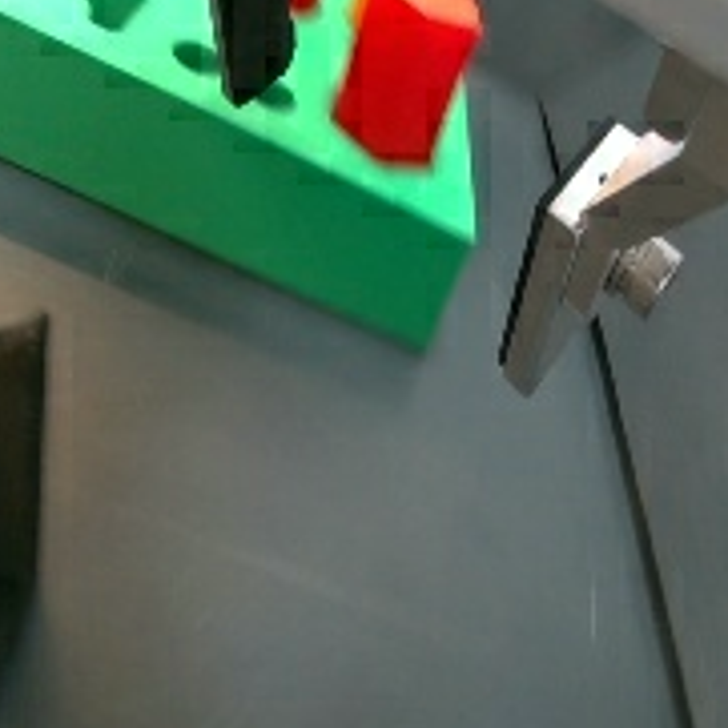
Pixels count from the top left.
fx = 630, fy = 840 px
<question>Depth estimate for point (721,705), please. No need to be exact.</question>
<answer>Point (721,705) sits about 8 inches away.</answer>
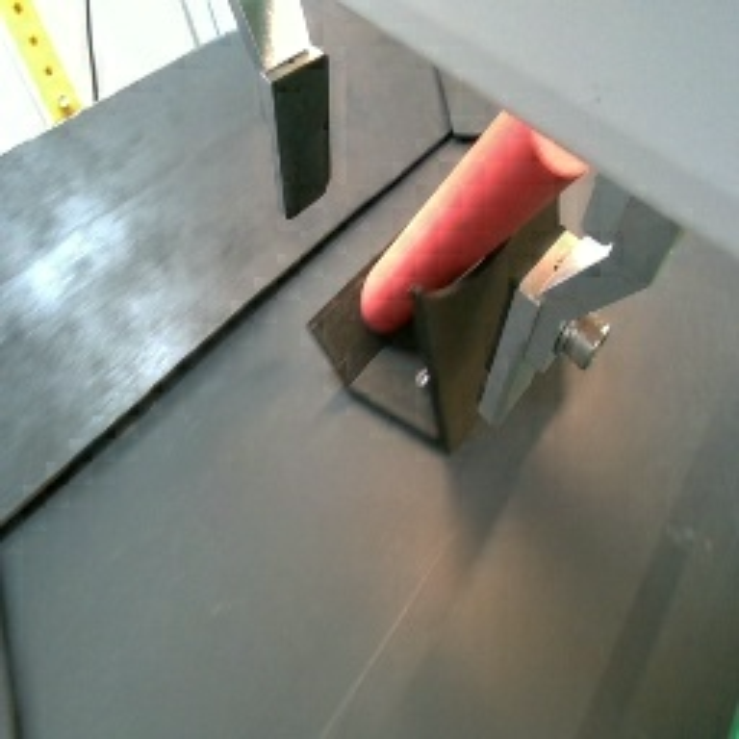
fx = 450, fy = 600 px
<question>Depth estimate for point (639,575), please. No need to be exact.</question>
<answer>Point (639,575) sits about 7 inches away.</answer>
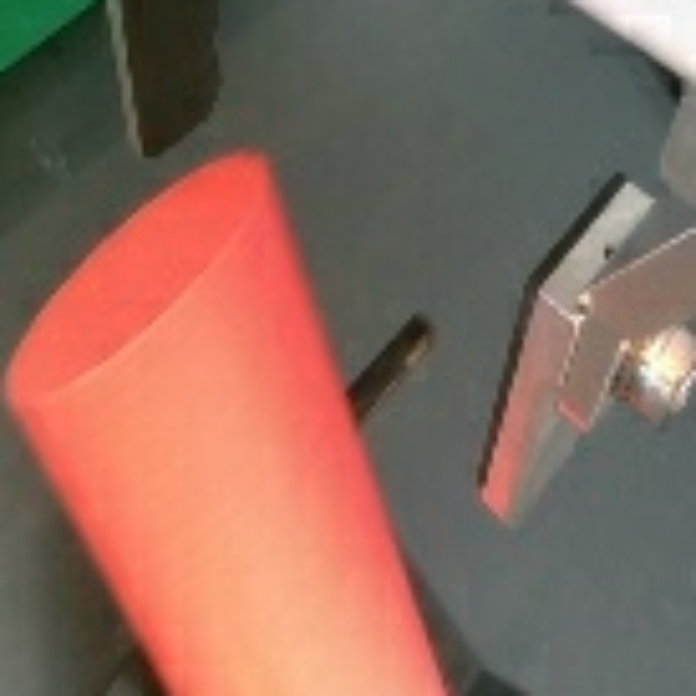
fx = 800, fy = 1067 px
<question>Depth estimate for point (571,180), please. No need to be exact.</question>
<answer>Point (571,180) sits about 13 inches away.</answer>
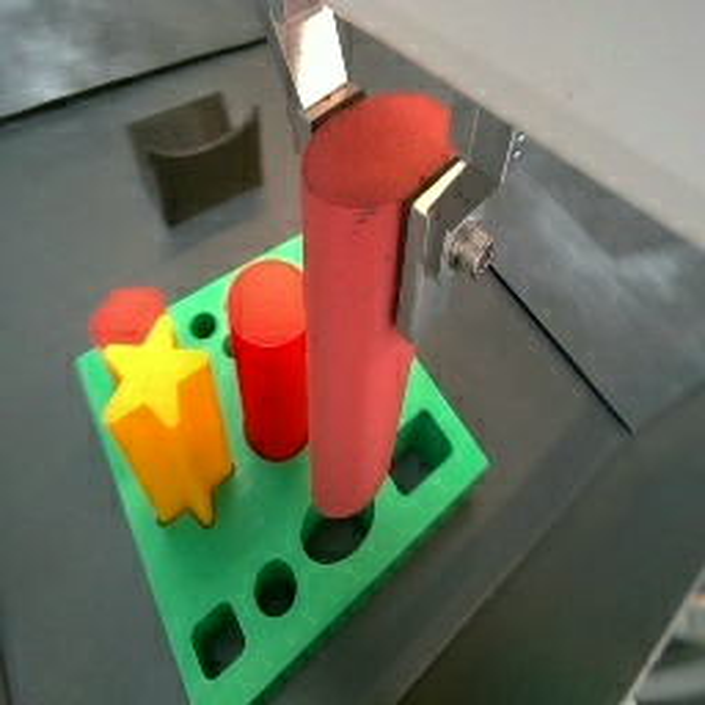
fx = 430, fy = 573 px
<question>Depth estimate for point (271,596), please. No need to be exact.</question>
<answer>Point (271,596) sits about 12 inches away.</answer>
